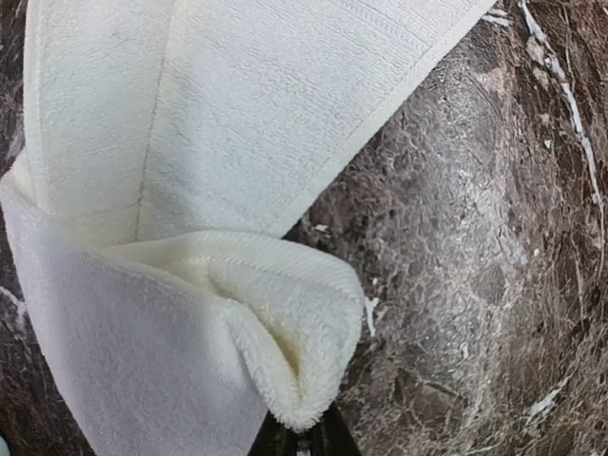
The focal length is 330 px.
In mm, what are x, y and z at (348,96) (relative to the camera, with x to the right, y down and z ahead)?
(19, -48, 111)

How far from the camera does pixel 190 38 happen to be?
0.372ft

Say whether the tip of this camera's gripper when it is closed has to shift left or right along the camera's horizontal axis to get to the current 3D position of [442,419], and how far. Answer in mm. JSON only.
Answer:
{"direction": "right", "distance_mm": 63}

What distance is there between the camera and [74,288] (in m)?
0.12

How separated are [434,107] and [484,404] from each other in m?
0.13

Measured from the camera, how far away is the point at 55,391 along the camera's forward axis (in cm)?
13.9

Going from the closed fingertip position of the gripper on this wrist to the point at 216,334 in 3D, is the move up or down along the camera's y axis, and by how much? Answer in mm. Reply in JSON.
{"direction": "up", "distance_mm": 20}

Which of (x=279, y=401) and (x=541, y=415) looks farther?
(x=541, y=415)

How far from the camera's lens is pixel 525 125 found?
10.9 centimetres

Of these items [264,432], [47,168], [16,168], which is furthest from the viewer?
[16,168]

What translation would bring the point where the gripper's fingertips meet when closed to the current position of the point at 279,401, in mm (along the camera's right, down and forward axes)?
(-7, -8, -13)

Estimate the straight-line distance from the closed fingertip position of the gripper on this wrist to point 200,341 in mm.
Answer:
39

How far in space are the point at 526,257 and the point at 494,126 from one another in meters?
0.06

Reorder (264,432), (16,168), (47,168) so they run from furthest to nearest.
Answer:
1. (16,168)
2. (47,168)
3. (264,432)

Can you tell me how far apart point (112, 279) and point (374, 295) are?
0.329ft

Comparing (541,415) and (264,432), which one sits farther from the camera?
(541,415)

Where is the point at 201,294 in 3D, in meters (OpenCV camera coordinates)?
(-0.031, 0.021, 0.102)

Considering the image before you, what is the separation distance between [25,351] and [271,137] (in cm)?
19.0

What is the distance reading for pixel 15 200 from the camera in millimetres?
120

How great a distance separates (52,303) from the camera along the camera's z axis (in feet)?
0.40

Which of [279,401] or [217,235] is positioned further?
[217,235]

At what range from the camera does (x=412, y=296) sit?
0.12 m

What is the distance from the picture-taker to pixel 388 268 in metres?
0.12

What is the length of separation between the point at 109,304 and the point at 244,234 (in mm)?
62

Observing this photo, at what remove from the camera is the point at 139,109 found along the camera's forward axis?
0.369 ft

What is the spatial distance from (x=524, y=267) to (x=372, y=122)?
87mm

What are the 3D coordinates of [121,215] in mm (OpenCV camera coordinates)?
(-70, -6, 119)
